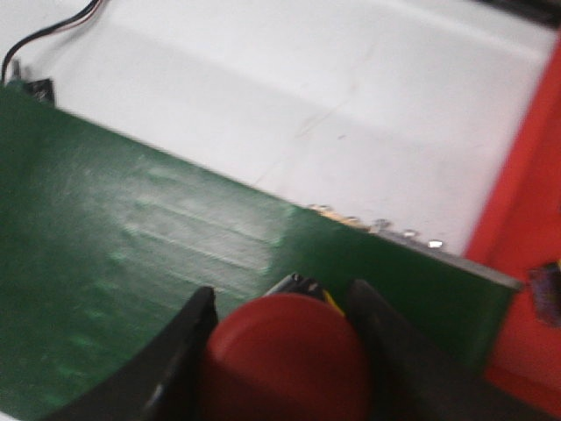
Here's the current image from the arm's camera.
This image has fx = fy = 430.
Estimate the distance from the camera to the spot at <137, 50>.
11.9 in
Which has the larger depth value, the spot at <371, 398> or the spot at <208, 181>?
The spot at <208, 181>
how much deeper in the frame is the spot at <520, 34> than the spot at <162, 261>
2.7 in
what is distance of the spot at <179, 404> to the camera
2.9 in
From this vantage point, how far off is the spot at <476, 240>?
9.5 in
